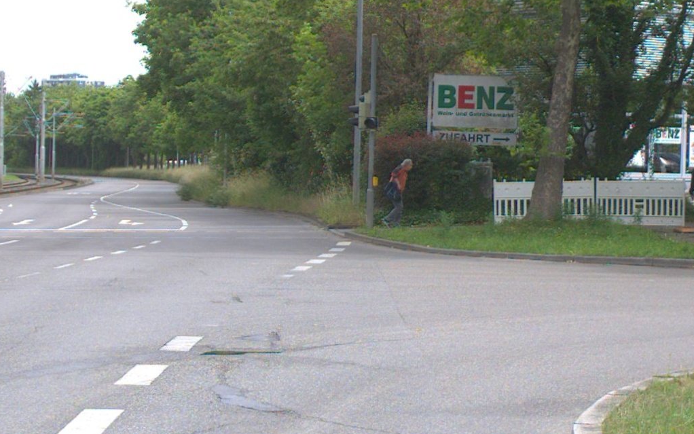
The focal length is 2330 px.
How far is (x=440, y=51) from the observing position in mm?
59483

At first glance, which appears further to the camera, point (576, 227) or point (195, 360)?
point (576, 227)

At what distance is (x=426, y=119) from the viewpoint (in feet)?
182

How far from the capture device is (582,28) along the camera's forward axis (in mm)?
46637

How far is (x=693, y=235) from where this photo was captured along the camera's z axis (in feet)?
150

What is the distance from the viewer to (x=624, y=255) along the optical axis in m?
38.1

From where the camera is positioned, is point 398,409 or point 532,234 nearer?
point 398,409

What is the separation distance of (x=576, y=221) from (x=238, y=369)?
1160 inches

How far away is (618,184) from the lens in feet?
161

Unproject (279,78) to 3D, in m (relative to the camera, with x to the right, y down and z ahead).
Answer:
(-2.09, -4.26, 71.84)

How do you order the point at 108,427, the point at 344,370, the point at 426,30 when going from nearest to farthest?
the point at 108,427
the point at 344,370
the point at 426,30

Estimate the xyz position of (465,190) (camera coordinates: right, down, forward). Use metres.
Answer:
(2.74, -0.61, 53.73)

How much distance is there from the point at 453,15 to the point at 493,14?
33.4 feet

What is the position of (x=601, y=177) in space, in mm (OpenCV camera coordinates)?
(5883, -904, 53645)

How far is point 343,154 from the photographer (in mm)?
69562

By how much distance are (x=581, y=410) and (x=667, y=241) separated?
2627cm

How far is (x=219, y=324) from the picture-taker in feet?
71.9

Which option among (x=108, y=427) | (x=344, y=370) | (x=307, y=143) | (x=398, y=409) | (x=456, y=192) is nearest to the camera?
(x=108, y=427)

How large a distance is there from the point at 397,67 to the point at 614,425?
38892mm

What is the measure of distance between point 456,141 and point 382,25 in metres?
4.98

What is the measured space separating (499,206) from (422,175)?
256 centimetres

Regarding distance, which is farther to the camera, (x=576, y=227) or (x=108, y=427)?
(x=576, y=227)

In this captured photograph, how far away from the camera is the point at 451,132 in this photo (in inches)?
2169
